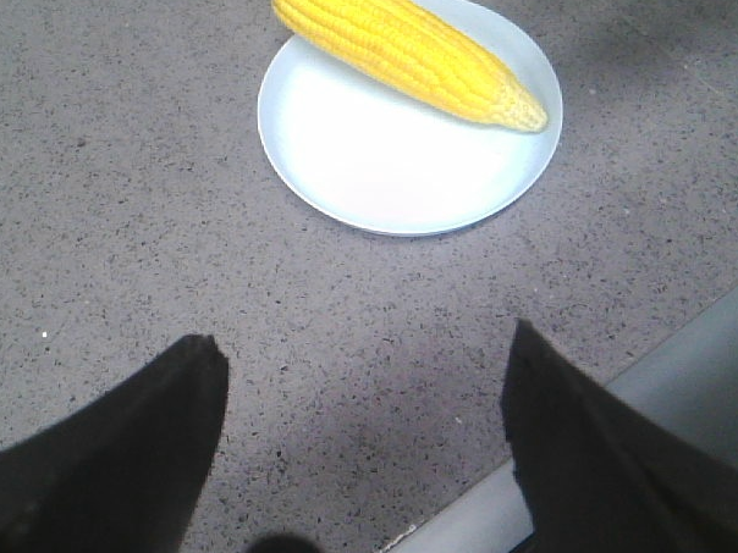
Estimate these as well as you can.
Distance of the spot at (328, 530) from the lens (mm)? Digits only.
282
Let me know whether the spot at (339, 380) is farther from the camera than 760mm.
no
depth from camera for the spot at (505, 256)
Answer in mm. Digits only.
335
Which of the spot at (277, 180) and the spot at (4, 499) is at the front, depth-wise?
spot at (4, 499)
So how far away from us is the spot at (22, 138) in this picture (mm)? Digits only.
381
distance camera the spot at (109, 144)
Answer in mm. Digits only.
377
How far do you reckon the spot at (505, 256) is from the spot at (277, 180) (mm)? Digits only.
142
